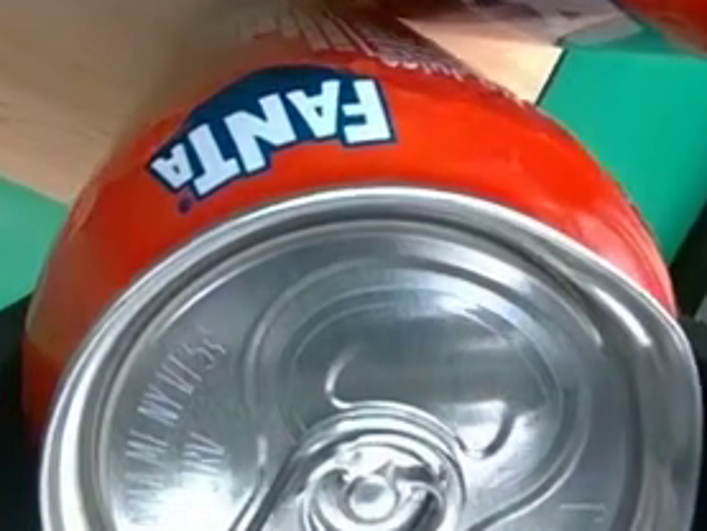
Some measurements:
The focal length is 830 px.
**With pixel (509, 463) as zero, what's the depth of pixel (692, 190) (inches)?**
8.0

**Distance of the orange Fanta can @ (350, 345) from the lens (inches)?**
2.8

**What distance is pixel (373, 422) from the camera at (inches)?**
2.8

